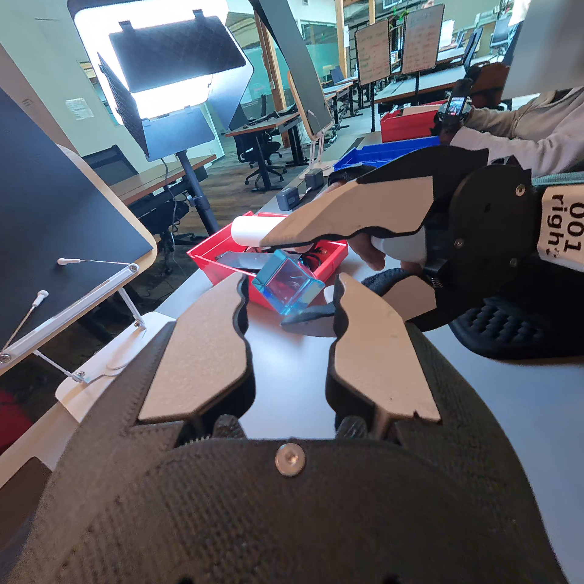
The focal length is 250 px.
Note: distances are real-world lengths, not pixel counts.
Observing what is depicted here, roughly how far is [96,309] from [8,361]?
1971 mm

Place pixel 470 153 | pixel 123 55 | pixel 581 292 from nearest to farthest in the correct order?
pixel 470 153, pixel 581 292, pixel 123 55

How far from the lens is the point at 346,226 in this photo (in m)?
0.121

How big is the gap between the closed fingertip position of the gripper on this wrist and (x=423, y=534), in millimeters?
117

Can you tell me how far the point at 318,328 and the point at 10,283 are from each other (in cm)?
43.8

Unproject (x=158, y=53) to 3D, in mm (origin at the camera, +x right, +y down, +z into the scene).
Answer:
(-181, -325, 334)

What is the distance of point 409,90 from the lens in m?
2.143

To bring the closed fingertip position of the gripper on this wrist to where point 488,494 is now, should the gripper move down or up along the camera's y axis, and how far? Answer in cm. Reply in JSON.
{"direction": "down", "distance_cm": 4.9}

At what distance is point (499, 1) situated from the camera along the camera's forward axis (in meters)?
3.780

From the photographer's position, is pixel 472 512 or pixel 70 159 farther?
pixel 70 159

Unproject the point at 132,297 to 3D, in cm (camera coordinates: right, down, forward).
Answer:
(-125.3, 3.9, 192.8)

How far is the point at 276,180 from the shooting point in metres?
3.663

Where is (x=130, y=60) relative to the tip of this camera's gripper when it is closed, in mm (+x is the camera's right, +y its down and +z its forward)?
(-212, -295, 178)

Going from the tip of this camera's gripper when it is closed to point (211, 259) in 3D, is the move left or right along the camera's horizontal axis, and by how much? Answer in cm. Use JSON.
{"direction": "left", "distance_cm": 19.9}

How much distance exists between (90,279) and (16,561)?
0.346m

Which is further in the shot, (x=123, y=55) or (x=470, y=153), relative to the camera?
(x=123, y=55)

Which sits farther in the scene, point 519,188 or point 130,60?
point 130,60

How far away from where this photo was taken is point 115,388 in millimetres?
67

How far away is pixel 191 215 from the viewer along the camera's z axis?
3.392 meters

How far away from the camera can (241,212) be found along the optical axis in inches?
118.80

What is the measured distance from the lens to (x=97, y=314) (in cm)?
190.0

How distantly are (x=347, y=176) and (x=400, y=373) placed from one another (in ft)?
0.421

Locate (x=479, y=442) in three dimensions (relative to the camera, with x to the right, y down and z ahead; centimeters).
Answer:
(4.3, 3.5, 5.7)

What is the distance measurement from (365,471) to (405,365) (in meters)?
0.036

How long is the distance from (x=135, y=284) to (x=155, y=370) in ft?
8.429

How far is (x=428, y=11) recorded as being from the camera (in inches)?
65.04

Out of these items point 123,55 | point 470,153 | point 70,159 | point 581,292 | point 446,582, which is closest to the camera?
point 446,582
